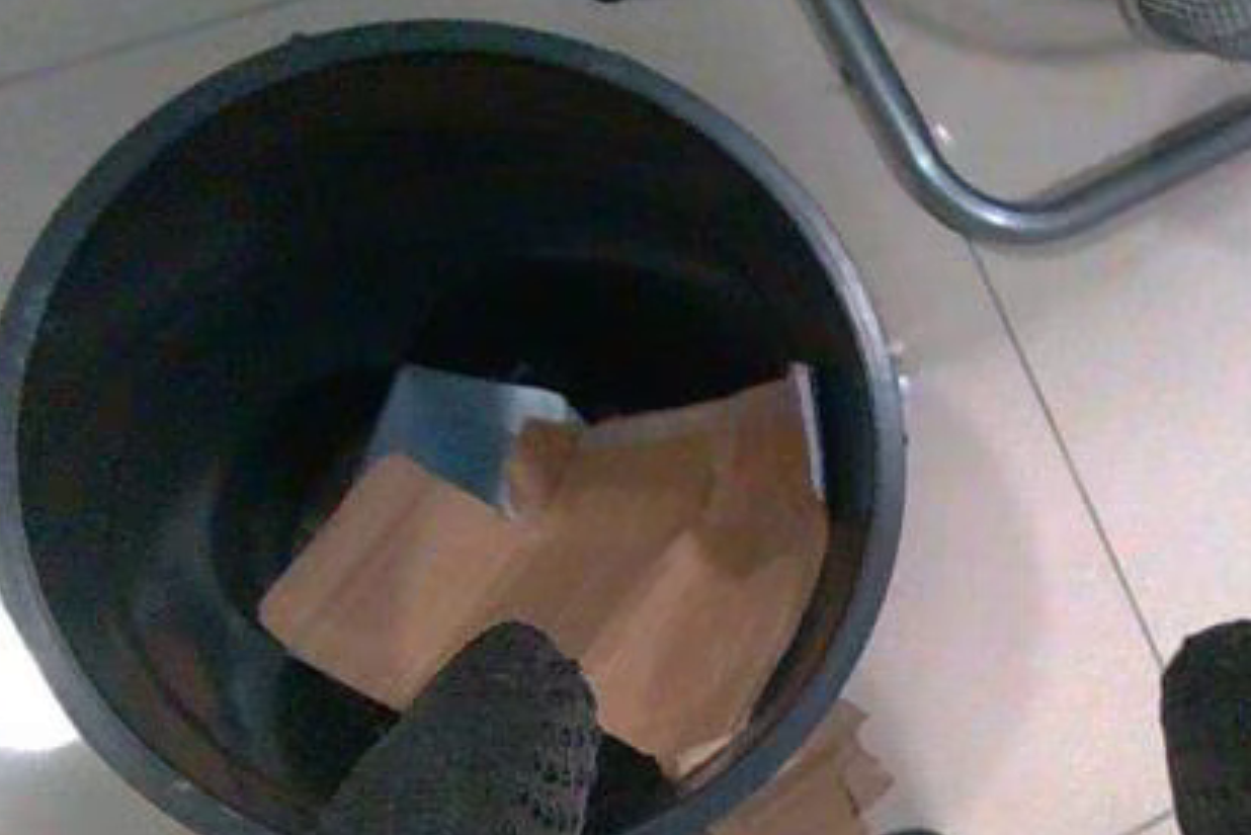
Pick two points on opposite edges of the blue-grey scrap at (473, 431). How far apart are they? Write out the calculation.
Physical size ≈ 5.2 cm
Opposite edges: (456, 487), (489, 380)
Size in the image = √((489 - 456)² + (487 - 380)²) = 112 px
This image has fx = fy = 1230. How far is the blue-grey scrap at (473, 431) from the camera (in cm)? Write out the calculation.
Depth = focal length · physical size / size in the image = 1230 · 5.2 / 112 = 57.1 cm
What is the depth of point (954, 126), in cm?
67.0
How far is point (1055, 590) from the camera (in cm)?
65.9
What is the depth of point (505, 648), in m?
0.099
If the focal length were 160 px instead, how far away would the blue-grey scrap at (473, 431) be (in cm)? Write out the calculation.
Depth = focal length · physical size / size in the image = 160 · 5.2 / 112 = 7.4 cm
